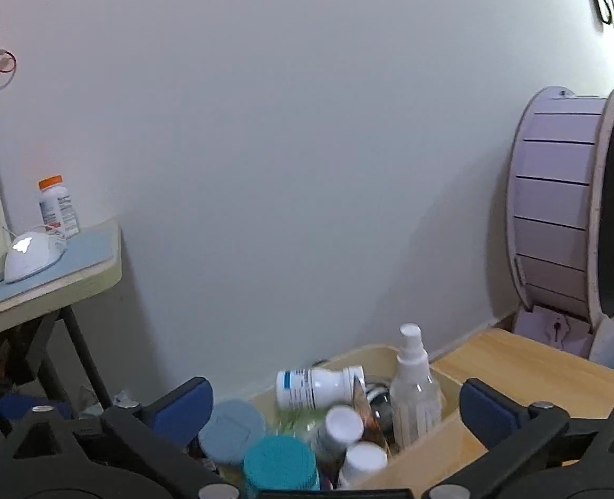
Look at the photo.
please estimate depth for the point at (342, 102)
Give it in cm.
Answer: roughly 87.3 centimetres
Give me the range from the camera to the point at (267, 72). Give it in cm.
Answer: roughly 78.2 centimetres
What's the camera's distance to the point at (112, 211)? Give it in cm.
Answer: roughly 69.8 centimetres
Which is farther from the spot the photo was taken from, the point at (508, 202) or the point at (403, 427)?
Answer: the point at (508, 202)
The point at (611, 296) is less than 200 centimetres from camera, true? (Y/N)
Answer: Y
camera to the point at (200, 417) distance pls
Give it in cm.
Answer: roughly 11.8 centimetres
